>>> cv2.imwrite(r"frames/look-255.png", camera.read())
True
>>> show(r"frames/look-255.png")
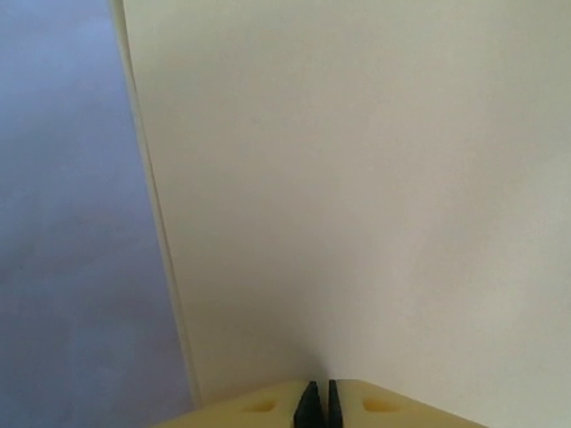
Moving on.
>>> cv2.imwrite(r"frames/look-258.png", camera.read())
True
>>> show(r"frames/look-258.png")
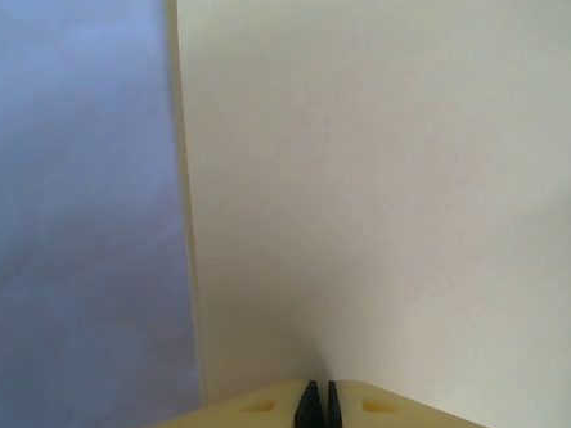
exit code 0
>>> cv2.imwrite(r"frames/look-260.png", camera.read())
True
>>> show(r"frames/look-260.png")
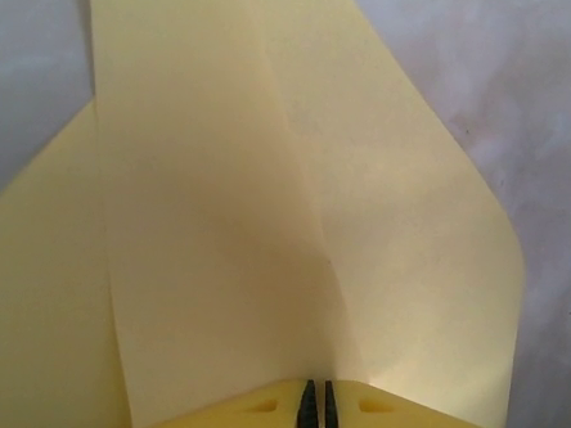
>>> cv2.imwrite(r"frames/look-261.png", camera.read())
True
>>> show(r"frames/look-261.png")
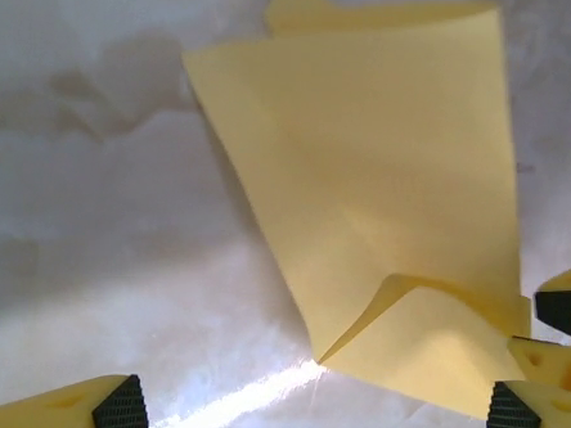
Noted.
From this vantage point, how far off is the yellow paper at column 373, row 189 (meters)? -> 0.166 m
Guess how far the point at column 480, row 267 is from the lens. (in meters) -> 0.166 m
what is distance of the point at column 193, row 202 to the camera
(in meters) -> 0.160 m
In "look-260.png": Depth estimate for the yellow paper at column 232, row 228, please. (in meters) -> 0.080 m
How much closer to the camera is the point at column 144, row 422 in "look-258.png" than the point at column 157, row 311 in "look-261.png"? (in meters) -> 0.072 m
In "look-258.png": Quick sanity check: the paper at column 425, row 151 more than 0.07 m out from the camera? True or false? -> True
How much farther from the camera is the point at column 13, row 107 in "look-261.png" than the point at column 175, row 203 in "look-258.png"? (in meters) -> 0.056 m
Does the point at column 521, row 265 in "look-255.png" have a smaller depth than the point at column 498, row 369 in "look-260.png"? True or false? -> True
